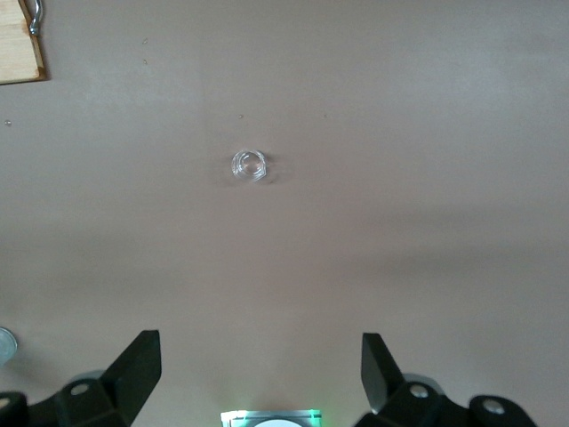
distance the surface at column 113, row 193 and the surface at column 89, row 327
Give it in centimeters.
26.3
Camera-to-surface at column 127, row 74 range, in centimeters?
52.8
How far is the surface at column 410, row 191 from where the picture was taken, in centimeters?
56.5
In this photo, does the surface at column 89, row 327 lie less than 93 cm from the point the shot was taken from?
yes
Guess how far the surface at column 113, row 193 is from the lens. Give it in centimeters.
57.2
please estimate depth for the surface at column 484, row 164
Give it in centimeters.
55.3
